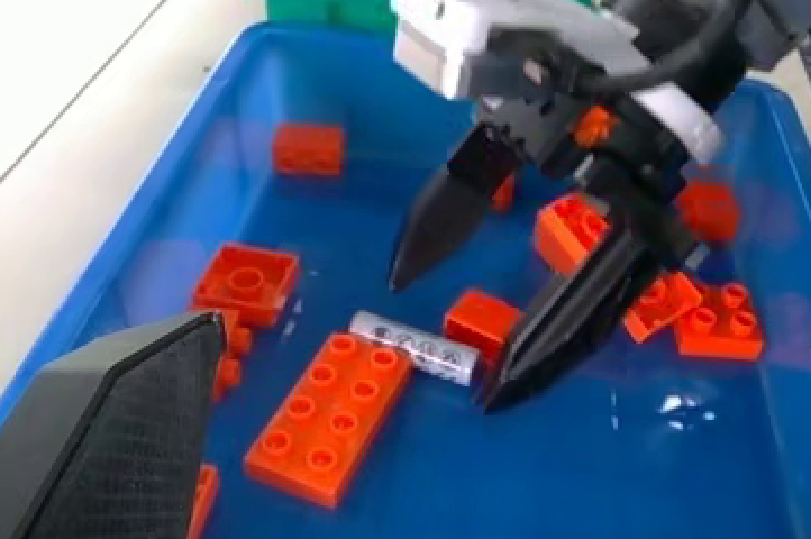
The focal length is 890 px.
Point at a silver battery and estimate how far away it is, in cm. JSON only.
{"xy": [434, 355], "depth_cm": 29.5}
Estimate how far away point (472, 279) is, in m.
0.34
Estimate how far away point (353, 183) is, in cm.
38.7
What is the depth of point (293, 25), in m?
0.38
